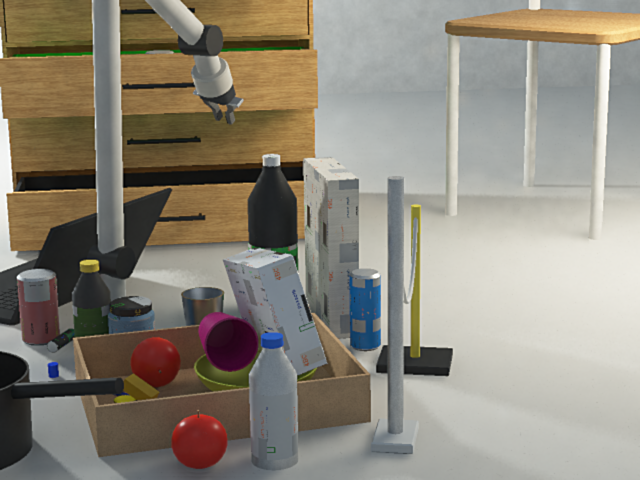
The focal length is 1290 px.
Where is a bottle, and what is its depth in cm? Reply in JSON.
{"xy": [273, 407], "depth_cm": 172.9}
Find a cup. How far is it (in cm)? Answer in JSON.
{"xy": [228, 341], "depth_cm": 208.1}
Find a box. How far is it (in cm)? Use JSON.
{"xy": [276, 304], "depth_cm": 187.8}
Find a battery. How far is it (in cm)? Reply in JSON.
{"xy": [61, 340], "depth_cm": 222.2}
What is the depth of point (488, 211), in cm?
313.5
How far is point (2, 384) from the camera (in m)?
1.897
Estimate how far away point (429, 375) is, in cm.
208.6
